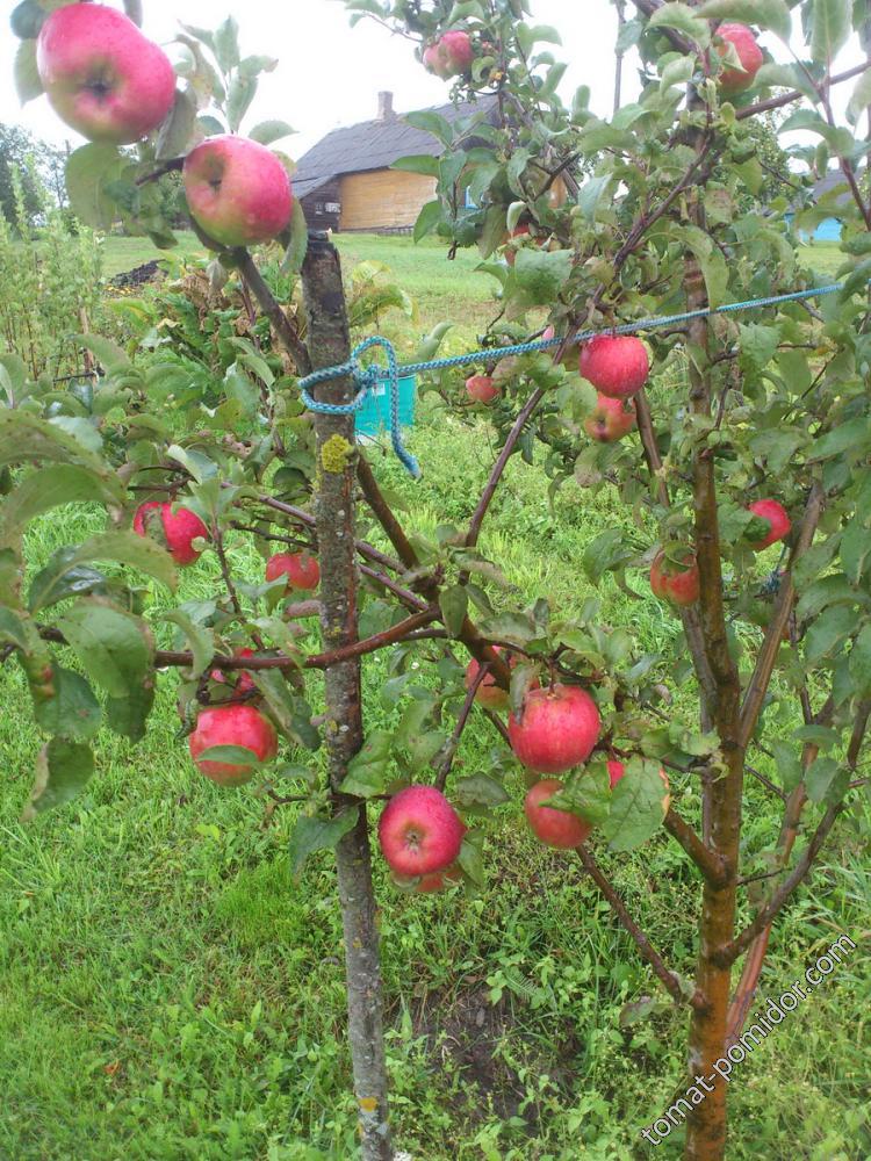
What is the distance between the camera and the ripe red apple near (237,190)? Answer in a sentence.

The camera is 3.1 ft from the ripe red apple near (237,190).

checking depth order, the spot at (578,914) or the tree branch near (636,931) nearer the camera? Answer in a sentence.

Pretty sure it's the tree branch near (636,931).

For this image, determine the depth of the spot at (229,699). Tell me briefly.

Depth: 3.7 ft.

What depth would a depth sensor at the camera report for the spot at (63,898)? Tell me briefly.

About 6.1 ft from the camera.

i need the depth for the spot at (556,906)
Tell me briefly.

About 5.9 ft.

